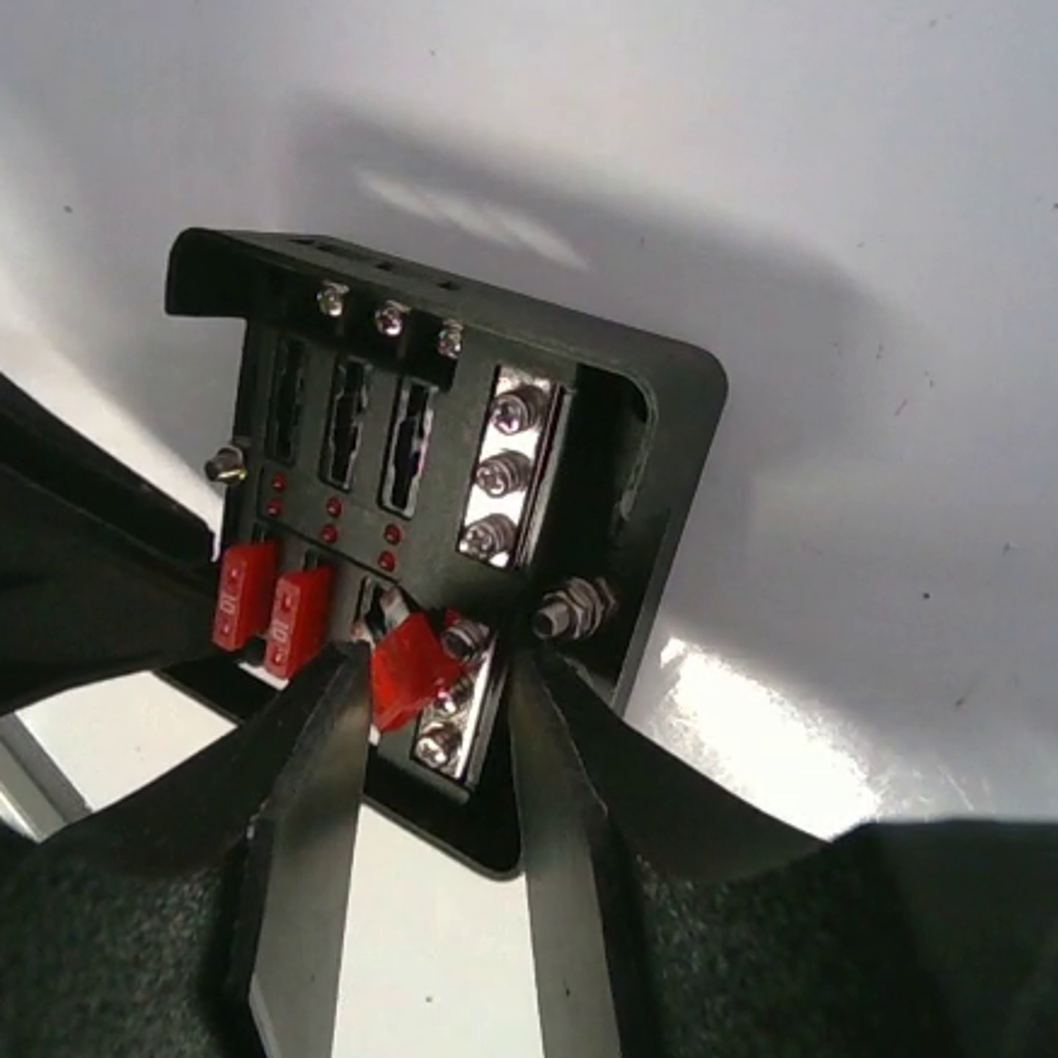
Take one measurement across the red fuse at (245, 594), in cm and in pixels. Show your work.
True size ≈ 1.9 cm
Edges: (239, 649), (251, 543)
Size in pixels = √((251 - 239)² + (649 - 543)²) = 107 px
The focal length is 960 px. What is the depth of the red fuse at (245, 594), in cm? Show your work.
Depth = focal length × true size / size in pixels = 960 × 1.9 / 107 = 17.0 cm
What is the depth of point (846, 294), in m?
0.134
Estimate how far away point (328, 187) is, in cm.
17.4
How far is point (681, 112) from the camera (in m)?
0.139
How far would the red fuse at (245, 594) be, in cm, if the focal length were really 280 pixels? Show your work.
Depth = focal length × true size / size in pixels = 280 × 1.9 / 107 = 5.0 cm
